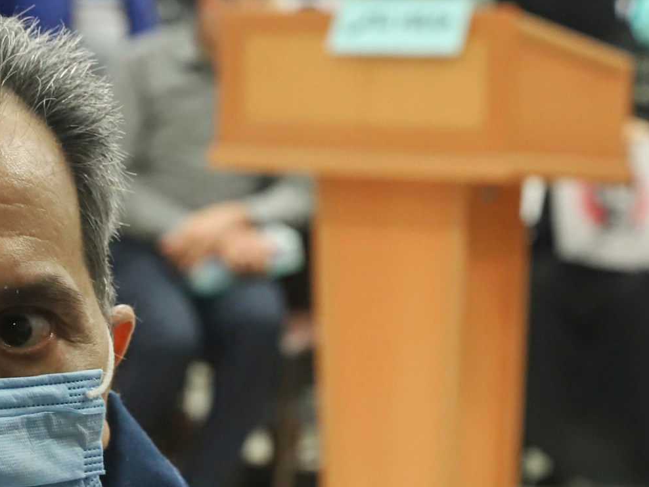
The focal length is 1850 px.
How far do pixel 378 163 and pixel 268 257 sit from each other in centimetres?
151

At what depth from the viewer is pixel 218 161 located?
327cm

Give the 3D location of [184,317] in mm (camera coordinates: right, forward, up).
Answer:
(-336, 4441, -178)

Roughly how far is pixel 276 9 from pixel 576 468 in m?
2.64

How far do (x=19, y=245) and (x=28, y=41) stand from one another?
13 cm

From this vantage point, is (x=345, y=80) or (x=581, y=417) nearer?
(x=345, y=80)

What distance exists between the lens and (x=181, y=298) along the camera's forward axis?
14.8 feet

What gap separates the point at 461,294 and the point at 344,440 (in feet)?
1.10

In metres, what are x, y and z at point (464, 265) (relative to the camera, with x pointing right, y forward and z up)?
(0.24, 3.12, -0.04)

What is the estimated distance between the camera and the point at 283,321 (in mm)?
4679

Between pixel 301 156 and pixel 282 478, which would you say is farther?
pixel 282 478

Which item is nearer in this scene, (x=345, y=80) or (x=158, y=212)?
(x=345, y=80)

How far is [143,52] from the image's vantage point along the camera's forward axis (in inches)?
189

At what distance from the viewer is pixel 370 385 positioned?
317 centimetres

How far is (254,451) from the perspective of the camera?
5.95 metres

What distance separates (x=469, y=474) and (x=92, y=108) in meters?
2.16

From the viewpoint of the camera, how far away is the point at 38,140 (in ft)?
3.74

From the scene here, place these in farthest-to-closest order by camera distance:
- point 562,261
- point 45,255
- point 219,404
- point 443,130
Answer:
point 562,261 > point 219,404 > point 443,130 > point 45,255

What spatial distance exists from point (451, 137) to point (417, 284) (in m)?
0.26

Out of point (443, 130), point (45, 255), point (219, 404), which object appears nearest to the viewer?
point (45, 255)

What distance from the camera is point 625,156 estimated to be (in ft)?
11.2

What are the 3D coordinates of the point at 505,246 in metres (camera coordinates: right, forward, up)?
(0.32, 3.32, 0.00)

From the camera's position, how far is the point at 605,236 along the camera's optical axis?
5.30 metres
